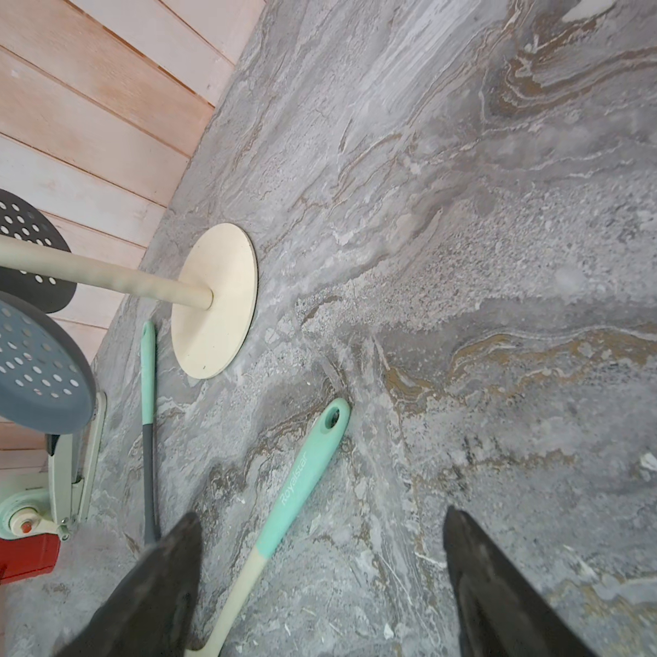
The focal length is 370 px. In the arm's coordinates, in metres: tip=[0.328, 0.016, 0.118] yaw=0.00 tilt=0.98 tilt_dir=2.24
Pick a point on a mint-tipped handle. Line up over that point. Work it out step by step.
Mint-tipped handle: pixel (328, 430)
Going straight down, the gripper lands at: (481, 486)
Error right in the picture ≈ -0.086 m
Error up in the picture ≈ 0.023 m
Picture right, in the arm's axes = (cos(yaw), sin(yaw)) = (cos(0.00), sin(0.00)) = (1.000, 0.000)
Picture up, in the arm's axes = (-sin(yaw), cos(yaw)) = (0.000, 1.000)
Move = error right × picture right + error up × picture up = -0.086 × (1.000, 0.000) + 0.023 × (0.000, 1.000) = (-0.086, 0.023) m
Goal = tip + move = (0.328, 0.016) + (-0.086, 0.023) = (0.242, 0.039) m
Length of the move = √((-0.086)² + 0.023²) = 0.089 m
Lined up before moving (within 0.02 m)? 0.089 ≥ 0.02, so no
